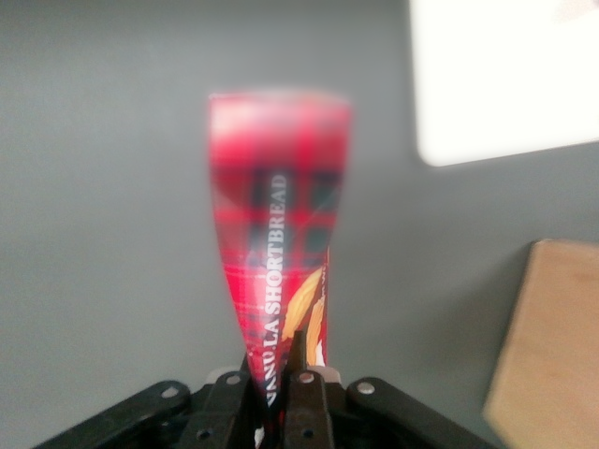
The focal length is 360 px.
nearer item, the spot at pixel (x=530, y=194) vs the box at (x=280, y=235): box at (x=280, y=235)
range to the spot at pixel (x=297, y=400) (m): 0.101
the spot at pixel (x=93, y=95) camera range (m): 0.472
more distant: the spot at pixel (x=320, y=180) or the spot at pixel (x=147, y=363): spot at pixel (x=147, y=363)
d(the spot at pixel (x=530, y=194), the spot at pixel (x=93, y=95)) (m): 0.666
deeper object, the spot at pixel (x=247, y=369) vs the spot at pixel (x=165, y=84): spot at pixel (x=165, y=84)
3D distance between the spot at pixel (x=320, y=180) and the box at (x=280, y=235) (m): 0.021
